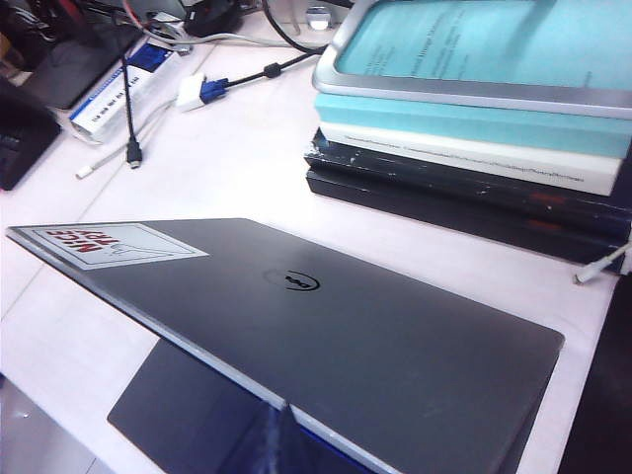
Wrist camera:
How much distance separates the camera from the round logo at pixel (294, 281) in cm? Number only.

30.4

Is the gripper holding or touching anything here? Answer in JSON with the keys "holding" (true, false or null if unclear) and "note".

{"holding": null, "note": "A blurry dark pointed shape at the bottom edge, possibly the gripper, overlaps the near edge of the laptop lid, but it isn't clear whether it is touching it."}

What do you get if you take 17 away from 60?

Taking 17 away from 60 leaves 43.

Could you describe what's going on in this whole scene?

A partly open grey laptop sits on a pale desk, with a sticker on one corner of its lid. Behind it is a stack of thick books or boxes with a silver-framed, turquoise item on top. Several cables and some dark electronic gear are scattered toward the upper left.

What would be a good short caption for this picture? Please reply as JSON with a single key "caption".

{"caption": "A grey laptop on a cluttered pale desk with cables and a stack of books"}

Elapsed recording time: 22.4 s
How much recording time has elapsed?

The elapsed recording time is 22.4 seconds.

